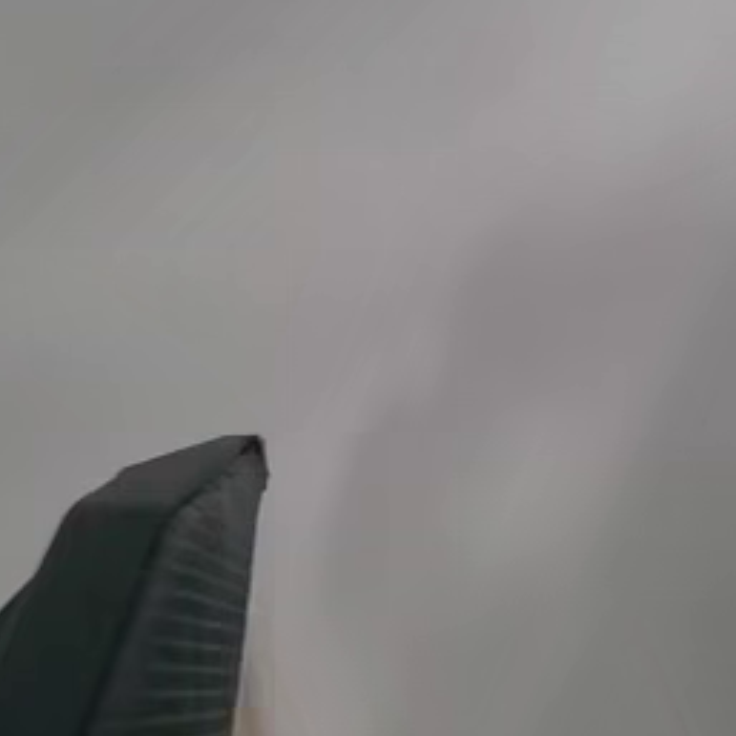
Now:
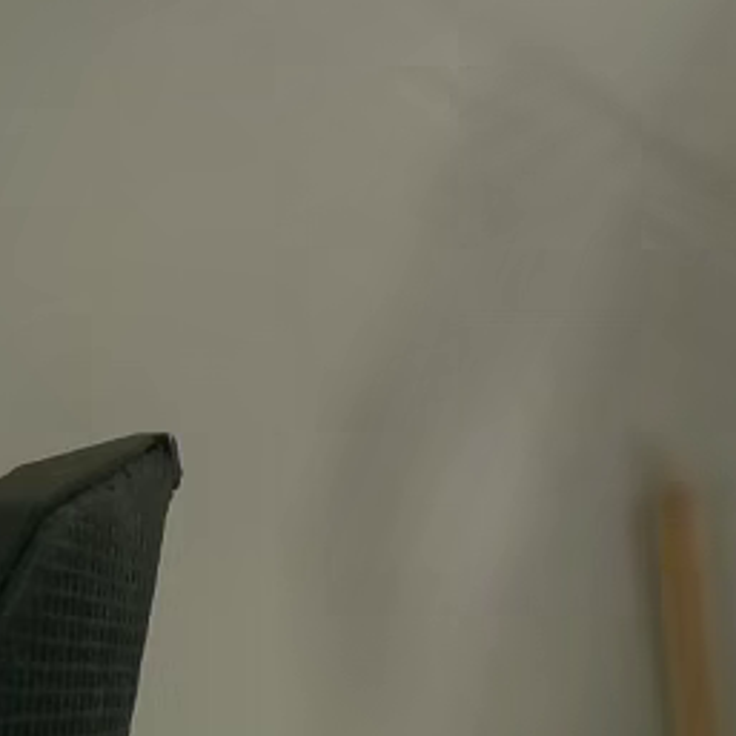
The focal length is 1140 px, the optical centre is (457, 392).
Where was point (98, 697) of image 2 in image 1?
on the gripper
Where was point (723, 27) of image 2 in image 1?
out of view
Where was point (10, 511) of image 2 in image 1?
on the gripper
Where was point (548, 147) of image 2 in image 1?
out of view
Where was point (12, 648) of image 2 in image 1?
on the gripper
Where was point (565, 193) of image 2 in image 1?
out of view
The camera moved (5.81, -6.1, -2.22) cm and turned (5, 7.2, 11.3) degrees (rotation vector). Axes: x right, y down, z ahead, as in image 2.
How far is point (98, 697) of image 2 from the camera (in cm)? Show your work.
Match in image 1: it moves with the camera, so can't triangulate
Estimated depth ~ 8.2 cm
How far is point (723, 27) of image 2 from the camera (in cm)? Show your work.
Match in image 1: out of view, so can't triangulate
Estimated depth ~ 24.6 cm
